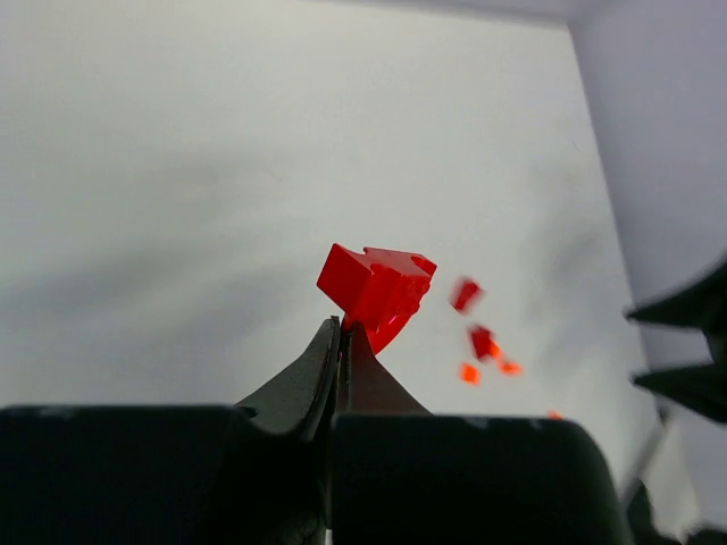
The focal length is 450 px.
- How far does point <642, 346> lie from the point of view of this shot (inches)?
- That's 30.0 in.
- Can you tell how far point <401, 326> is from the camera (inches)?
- The depth is 6.6 in.
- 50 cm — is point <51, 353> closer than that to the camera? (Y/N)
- Y
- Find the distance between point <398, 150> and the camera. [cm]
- That's 42.8 cm.
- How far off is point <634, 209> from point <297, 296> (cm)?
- My estimate is 66.7 cm.
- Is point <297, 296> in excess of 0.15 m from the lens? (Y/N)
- Y
